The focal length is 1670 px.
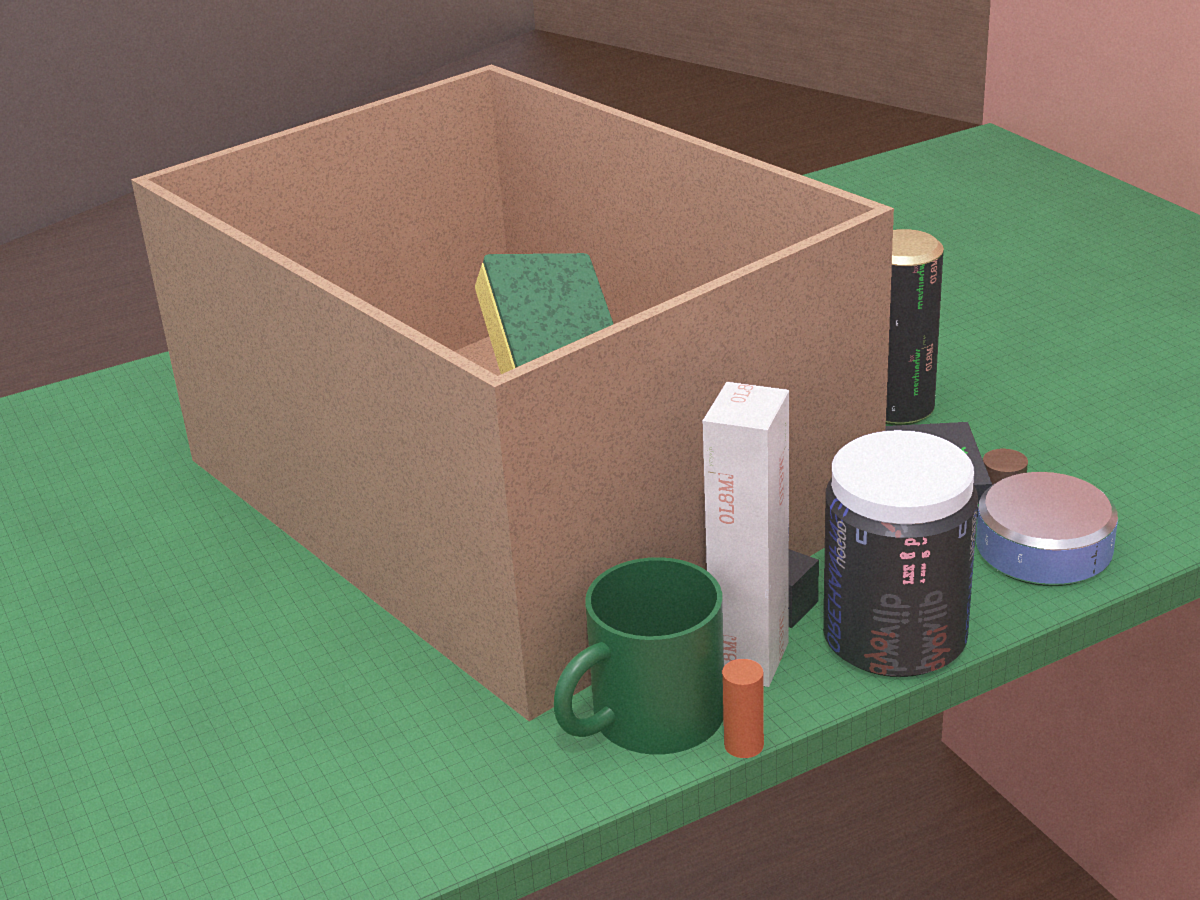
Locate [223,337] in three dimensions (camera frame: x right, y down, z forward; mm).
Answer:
(-245, -73, 1088)

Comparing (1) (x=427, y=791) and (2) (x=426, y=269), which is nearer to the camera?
(1) (x=427, y=791)

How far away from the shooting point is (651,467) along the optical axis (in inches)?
37.06

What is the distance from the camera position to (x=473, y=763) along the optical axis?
92.7 cm

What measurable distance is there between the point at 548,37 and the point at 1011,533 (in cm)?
389.4

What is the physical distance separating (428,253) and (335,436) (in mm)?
309

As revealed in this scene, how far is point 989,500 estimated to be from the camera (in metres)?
1.06

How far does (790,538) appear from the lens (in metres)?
1.05

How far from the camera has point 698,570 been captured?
93.4cm

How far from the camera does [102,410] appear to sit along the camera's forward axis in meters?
1.29

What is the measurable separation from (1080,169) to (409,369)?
90.9 centimetres

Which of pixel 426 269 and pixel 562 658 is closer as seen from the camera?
pixel 562 658

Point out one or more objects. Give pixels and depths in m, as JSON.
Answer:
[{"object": "cylinder", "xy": [743, 708], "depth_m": 0.900}, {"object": "mug", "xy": [650, 672], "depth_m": 0.894}]

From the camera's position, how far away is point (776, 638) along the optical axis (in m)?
0.97

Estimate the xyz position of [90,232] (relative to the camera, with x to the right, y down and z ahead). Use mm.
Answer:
(-1133, -484, 3710)

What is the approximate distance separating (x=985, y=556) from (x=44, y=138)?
3104 millimetres

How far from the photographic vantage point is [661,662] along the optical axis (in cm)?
89.1
